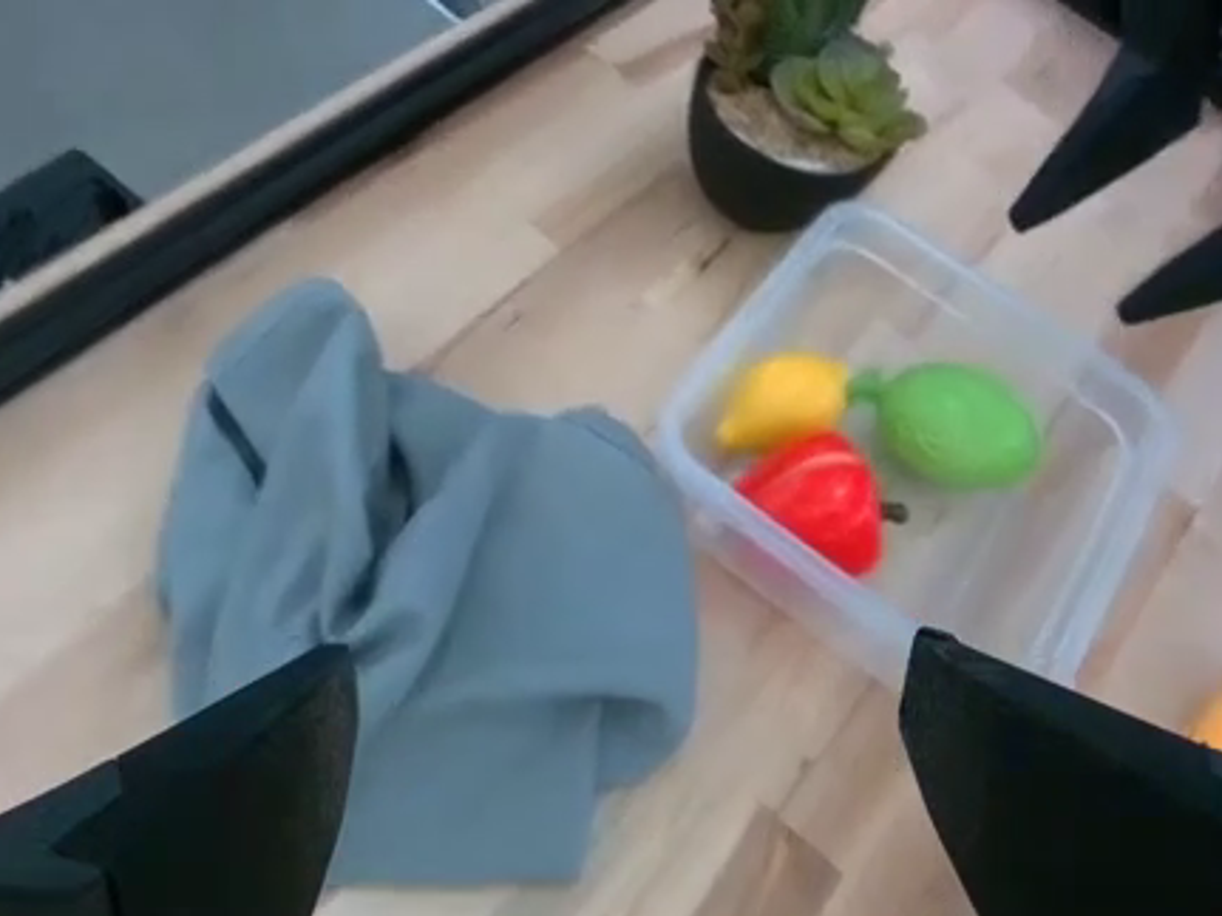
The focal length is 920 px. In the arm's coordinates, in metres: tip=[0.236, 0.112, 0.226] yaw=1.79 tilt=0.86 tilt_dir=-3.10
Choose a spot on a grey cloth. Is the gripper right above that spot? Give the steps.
Grey cloth: at (446, 534)
Where the gripper would land: (435, 898)
Error right in the image ≈ -0.008 m
Error up in the image ≈ 0.101 m
Image right, in the arm's axes = (cos(yaw), sin(yaw)) = (cos(1.79), sin(1.79)) = (-0.217, 0.976)
Image up, in the arm's axes = (-sin(yaw), cos(yaw)) = (-0.976, -0.217)
Move = error right · image right + error up · image up = -0.008 · (-0.217, 0.976) + 0.101 · (-0.976, -0.217) = (-0.097, -0.030) m
Target = tip + move = (0.236, 0.112) + (-0.097, -0.030) = (0.139, 0.082) m
Distance to move = √((-0.097)² + (-0.030)²) = 0.102 m
Lined up (within 0.02 m)? 0.102 ≥ 0.02, so no
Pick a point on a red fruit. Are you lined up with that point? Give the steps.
Red fruit: at (809, 483)
Where the gripper would land: (435, 898)
Error right in the image ≈ 0.128 m
Error up in the image ≈ 0.141 m
Image right, in the arm's axes = (cos(yaw), sin(yaw)) = (cos(1.79), sin(1.79)) = (-0.217, 0.976)
Image up, in the arm's axes = (-sin(yaw), cos(yaw)) = (-0.976, -0.217)
Move = error right · image right + error up · image up = 0.128 · (-0.217, 0.976) + 0.141 · (-0.976, -0.217) = (-0.165, 0.094) m
Target = tip + move = (0.236, 0.112) + (-0.165, 0.094) = (0.071, 0.206) m
Distance to move = √((-0.165)² + 0.094²) = 0.190 m
Lined up (within 0.02 m)? 0.190 ≥ 0.02, so no
